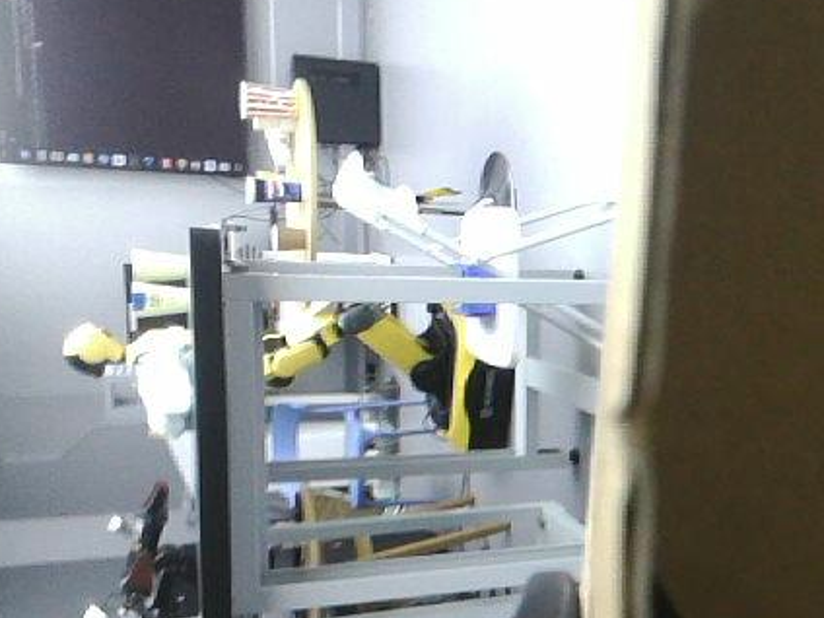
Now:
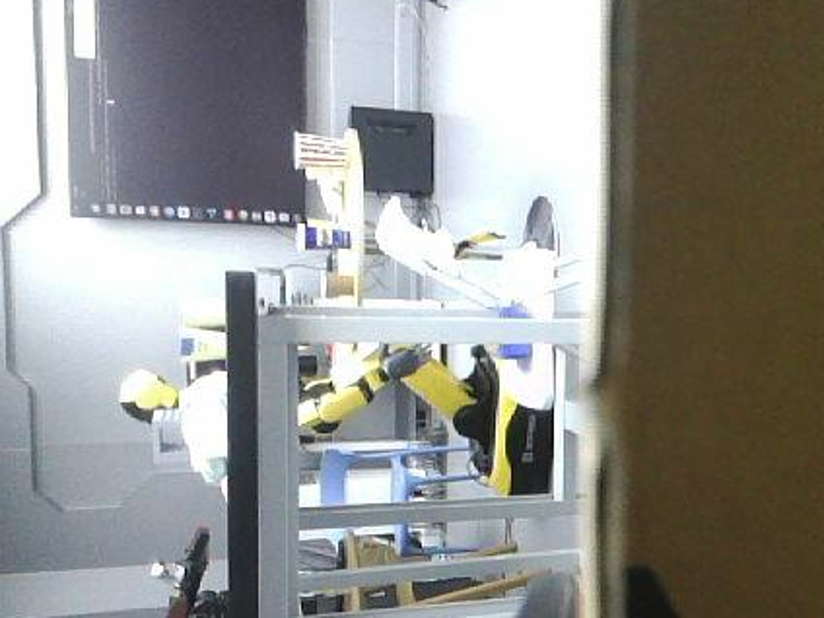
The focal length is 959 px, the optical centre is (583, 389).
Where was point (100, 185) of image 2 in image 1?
[28, 130]
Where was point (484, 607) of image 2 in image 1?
[447, 562]
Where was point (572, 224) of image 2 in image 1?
[531, 181]
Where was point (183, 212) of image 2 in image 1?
[118, 160]
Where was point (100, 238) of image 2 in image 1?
[30, 185]
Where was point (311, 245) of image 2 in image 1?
[261, 198]
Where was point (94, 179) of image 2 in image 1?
[22, 124]
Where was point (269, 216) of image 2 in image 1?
[209, 166]
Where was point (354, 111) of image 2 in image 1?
[296, 60]
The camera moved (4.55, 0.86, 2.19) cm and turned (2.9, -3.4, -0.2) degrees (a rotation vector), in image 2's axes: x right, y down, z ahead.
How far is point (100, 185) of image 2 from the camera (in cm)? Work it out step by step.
In image 1: (28, 130)
Lens distortion: too large to triangulate
Estimated depth ≈ 469.9 cm
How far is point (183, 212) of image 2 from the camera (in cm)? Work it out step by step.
In image 1: (118, 160)
Lens distortion: small
With the camera's turn undone = (118, 160) rotated by (-2.9, 3.4, 0.2) degrees = (192, 215)
Shift in x = 192 − 183 = 9 px, too small to triangulate
Estimated depth ≈ 479.3 cm
